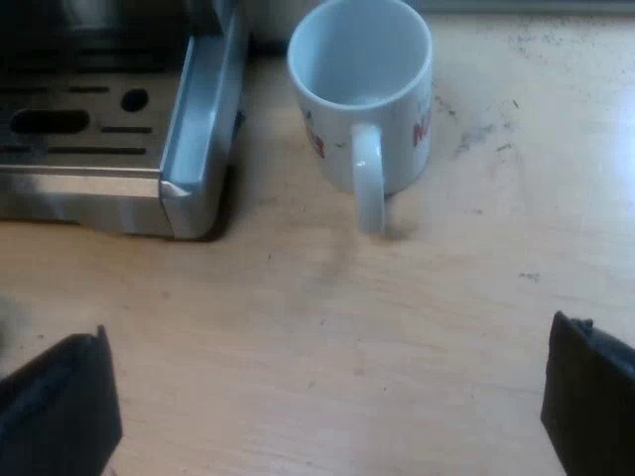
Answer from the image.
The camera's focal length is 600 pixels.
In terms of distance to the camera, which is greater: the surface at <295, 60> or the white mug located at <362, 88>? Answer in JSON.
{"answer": "white mug located at <362, 88>"}

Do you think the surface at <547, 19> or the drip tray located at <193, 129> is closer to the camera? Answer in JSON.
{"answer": "drip tray located at <193, 129>"}

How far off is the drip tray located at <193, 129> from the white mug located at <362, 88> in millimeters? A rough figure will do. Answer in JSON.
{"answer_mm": 114}

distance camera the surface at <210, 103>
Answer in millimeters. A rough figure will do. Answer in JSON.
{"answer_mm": 391}

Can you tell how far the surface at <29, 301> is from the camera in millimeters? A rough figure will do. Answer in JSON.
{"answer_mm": 413}

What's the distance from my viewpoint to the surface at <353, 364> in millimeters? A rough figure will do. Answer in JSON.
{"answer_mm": 365}

